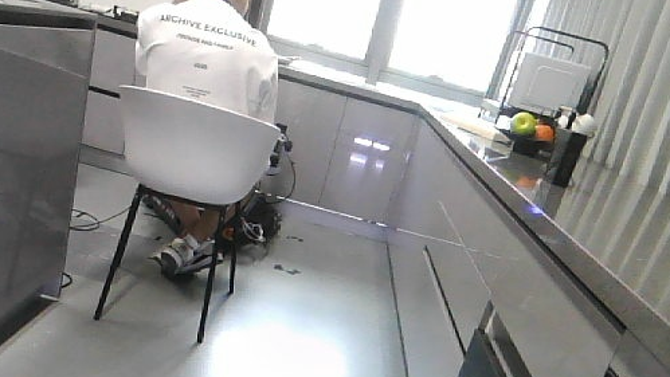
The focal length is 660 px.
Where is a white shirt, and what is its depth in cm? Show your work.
Pixel: (199, 51)
Edge pixels: (138, 29), (277, 69)
Size in the image = √((277 − 138)² + (69 − 29)²) = 145 px
True size ≈ 44.5 cm
Distance = focal length × true size / size in the image = 660 × 44.5 / 145 = 202.6 cm
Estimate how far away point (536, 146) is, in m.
2.262
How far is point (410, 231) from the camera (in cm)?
309.4
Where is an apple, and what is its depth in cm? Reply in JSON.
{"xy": [524, 122], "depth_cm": 222.2}
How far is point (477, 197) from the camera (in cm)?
183.3
